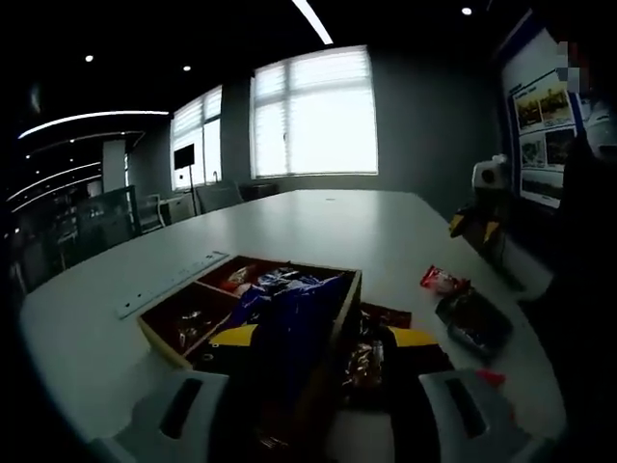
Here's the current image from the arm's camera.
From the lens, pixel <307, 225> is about 25.8 inches away.
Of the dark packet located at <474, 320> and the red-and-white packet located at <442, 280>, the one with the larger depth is the red-and-white packet.
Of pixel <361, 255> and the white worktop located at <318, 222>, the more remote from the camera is the white worktop located at <318, 222>.
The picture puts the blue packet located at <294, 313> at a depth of 5.1 inches.
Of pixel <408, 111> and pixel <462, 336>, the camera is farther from pixel <408, 111>.
